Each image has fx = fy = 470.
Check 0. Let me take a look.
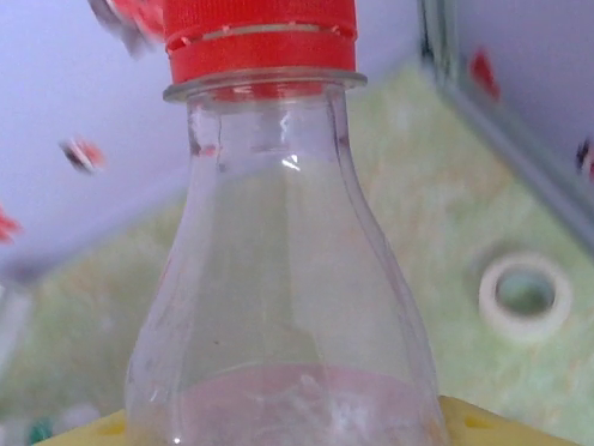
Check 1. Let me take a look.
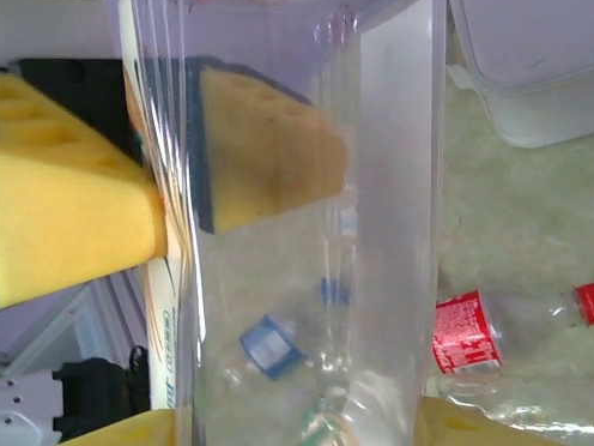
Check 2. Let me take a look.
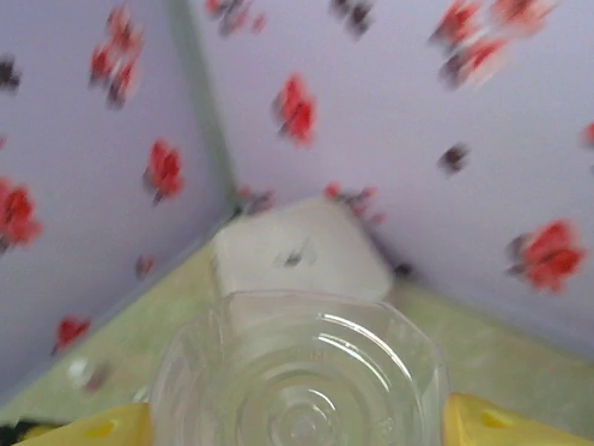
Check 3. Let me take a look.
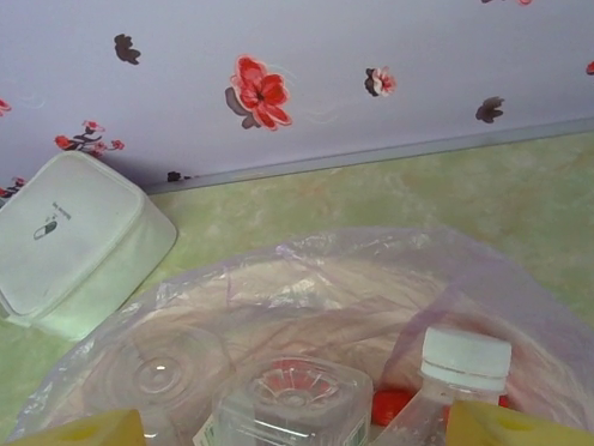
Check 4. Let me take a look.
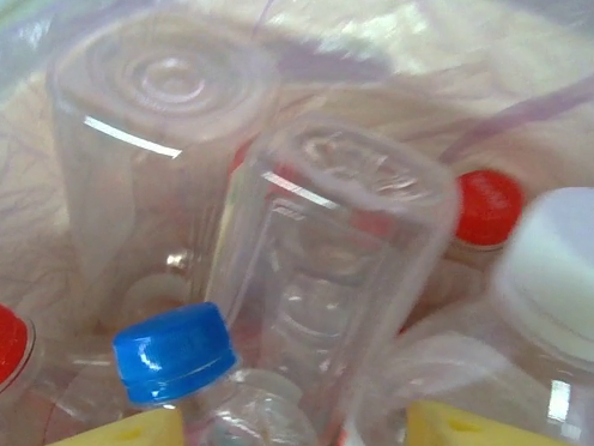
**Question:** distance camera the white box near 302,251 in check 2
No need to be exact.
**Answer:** About 71 cm.

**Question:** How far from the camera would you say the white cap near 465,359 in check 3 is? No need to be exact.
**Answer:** About 19 cm.

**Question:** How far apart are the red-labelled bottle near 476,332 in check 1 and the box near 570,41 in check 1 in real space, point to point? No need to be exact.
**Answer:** About 25 cm.

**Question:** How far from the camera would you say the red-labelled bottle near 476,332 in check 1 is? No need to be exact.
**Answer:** About 35 cm.

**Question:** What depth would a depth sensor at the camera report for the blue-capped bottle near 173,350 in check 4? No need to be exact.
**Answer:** About 12 cm.

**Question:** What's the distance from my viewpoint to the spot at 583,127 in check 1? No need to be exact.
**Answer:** About 42 cm.

